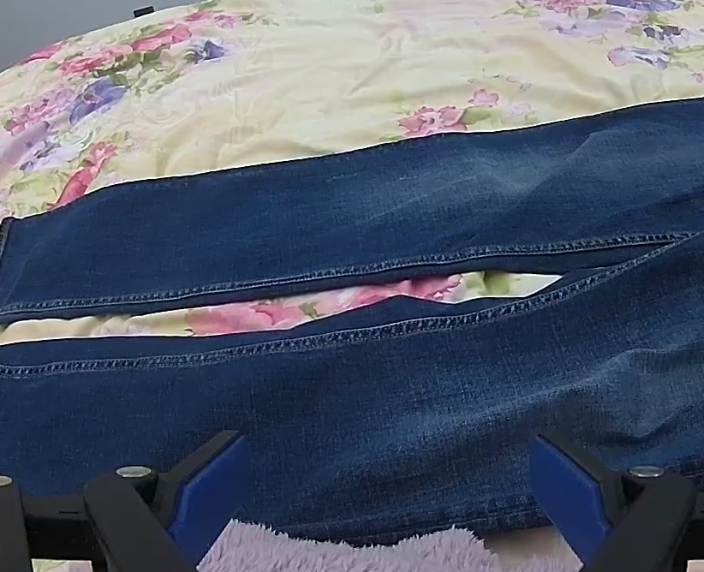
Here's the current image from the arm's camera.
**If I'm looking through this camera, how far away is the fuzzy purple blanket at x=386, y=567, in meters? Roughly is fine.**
approximately 0.25 m

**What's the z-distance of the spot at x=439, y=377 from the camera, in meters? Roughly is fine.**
approximately 0.40 m

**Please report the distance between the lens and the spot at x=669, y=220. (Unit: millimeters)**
approximately 462 mm

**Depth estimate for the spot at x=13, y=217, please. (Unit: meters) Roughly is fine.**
approximately 0.64 m

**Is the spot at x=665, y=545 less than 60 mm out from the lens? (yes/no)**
no

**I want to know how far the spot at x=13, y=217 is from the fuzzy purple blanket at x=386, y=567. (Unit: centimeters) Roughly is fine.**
approximately 58 cm

